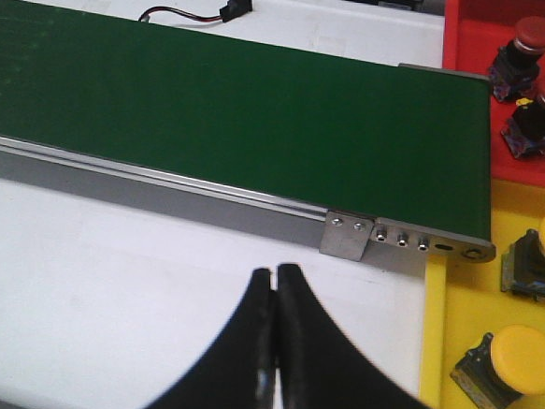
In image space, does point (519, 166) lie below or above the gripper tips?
Above.

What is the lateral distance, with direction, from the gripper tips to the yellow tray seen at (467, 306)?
Right: 14 cm.

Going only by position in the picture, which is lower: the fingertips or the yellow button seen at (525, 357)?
The yellow button seen at (525, 357).

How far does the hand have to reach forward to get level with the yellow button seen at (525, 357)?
11 cm.

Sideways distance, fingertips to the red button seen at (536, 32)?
Right: 22 cm.

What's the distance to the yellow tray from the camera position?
35 cm.

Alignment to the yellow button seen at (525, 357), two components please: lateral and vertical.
Right: 14 cm, then down: 11 cm.

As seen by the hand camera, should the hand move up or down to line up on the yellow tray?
Down.

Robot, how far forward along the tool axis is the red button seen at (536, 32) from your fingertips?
33 cm.

